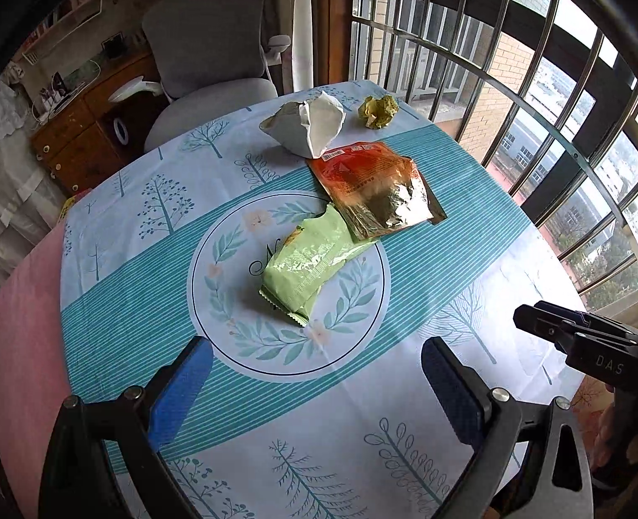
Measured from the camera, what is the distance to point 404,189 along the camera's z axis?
26.4cm

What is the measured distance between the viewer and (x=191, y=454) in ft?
0.54

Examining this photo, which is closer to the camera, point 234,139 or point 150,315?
point 150,315

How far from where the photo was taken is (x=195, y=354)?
0.302 ft

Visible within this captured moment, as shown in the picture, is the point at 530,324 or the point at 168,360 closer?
the point at 530,324

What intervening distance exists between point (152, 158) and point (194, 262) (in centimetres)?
23.8

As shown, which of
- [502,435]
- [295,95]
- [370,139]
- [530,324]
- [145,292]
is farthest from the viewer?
[295,95]

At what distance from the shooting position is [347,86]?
0.43 m

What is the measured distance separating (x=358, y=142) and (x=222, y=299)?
0.27 metres

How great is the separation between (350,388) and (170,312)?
189 millimetres

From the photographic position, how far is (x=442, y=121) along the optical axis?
158.0 cm

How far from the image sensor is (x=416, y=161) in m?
0.32

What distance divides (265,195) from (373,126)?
203mm

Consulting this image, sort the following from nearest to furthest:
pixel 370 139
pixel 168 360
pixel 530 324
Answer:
pixel 530 324, pixel 168 360, pixel 370 139

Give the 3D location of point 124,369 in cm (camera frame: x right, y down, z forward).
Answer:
(-20.6, 11.4, 19.6)

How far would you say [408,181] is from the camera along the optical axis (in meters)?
0.27

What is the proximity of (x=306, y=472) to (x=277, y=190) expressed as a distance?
0.971 ft

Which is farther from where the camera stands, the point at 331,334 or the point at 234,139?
the point at 234,139

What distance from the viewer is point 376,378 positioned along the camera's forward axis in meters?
0.20

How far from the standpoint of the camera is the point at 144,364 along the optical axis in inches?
7.89

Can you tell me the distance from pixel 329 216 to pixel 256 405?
0.19 metres

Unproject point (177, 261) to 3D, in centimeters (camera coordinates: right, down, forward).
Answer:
(-15.6, 0.1, 25.3)

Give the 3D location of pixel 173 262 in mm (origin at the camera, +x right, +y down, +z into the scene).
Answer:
(-161, 2, 252)
